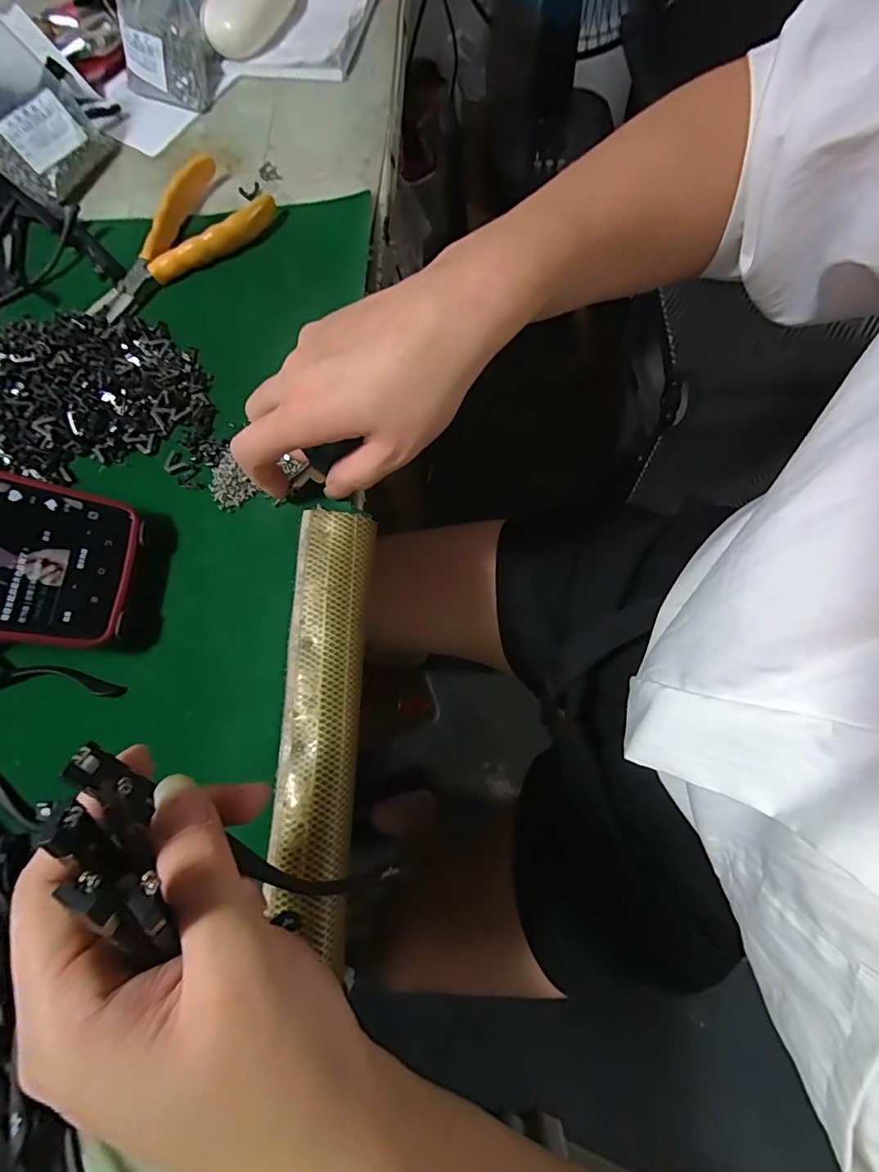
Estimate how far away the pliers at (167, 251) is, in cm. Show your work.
Edge pixels: (214, 159), (108, 322)
Physical span across the view ~ 13.7 cm
Span in the image = sqrt((214 - 108)**2 + (322 - 159)**2) = 194 px
Focal length ~ 480 px
Distance = focal length * physical span / span in the image = 480 * 13.7 / 194 = 33.9 cm
